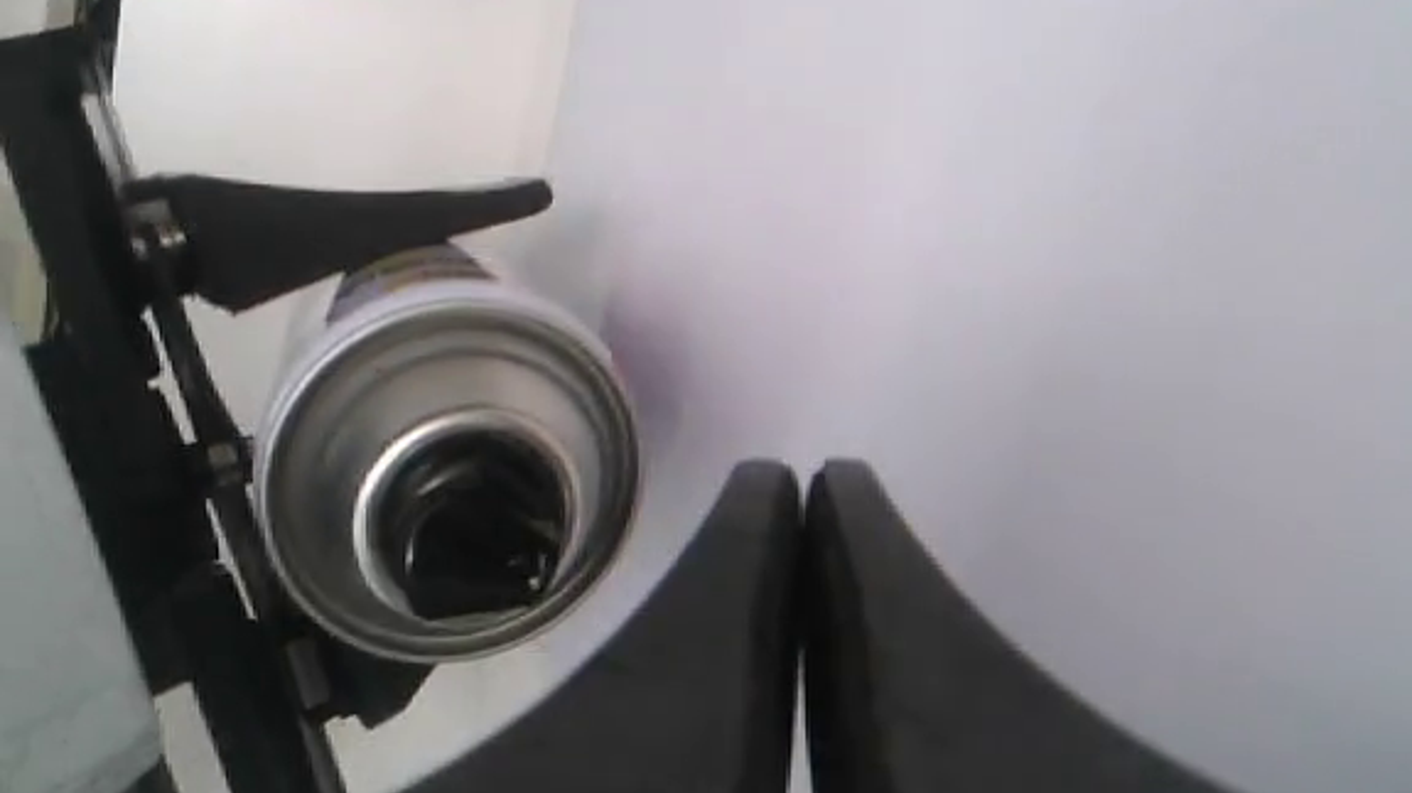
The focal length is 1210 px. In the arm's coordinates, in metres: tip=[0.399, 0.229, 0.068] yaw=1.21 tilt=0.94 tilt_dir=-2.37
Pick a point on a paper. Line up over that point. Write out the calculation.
Paper: at (1148, 234)
Spot straight below the gripper: (1250, 512)
Offset right in the image: about -0.018 m
Offset up in the image: about 0.040 m
Image right, in the arm's axes = (cos(yaw), sin(yaw)) = (cos(1.21), sin(1.21)) = (0.353, 0.936)
Image up, in the arm's axes = (-sin(yaw), cos(yaw)) = (-0.936, 0.353)
Move = offset right * image right + offset up * image up = -0.018 * (0.353, 0.936) + 0.040 * (-0.936, 0.353) = (-0.044, -0.003) m
Goal = tip + move = (0.399, 0.229) + (-0.044, -0.003) = (0.355, 0.226) m
Length of the move = sqrt((-0.044)^2 + (-0.003)^2) = 0.044 m
Lined up before the move (within 0.02 m)? 0.044 >= 0.02, so no
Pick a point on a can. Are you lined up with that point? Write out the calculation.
Can: at (450, 433)
Spot straight below the gripper: (1250, 512)
Offset right in the image: about -0.110 m
Offset up in the image: about 0.003 m
Image right, in the arm's axes = (cos(yaw), sin(yaw)) = (cos(1.21), sin(1.21)) = (0.353, 0.936)
Image up, in the arm's axes = (-sin(yaw), cos(yaw)) = (-0.936, 0.353)
Move = offset right * image right + offset up * image up = -0.110 * (0.353, 0.936) + 0.003 * (-0.936, 0.353) = (-0.042, -0.102) m
Goal = tip + move = (0.399, 0.229) + (-0.042, -0.102) = (0.357, 0.127) m
Length of the move = sqrt((-0.042)^2 + (-0.102)^2) = 0.110 m
Lined up (within 0.02 m)? 0.110 >= 0.02, so no
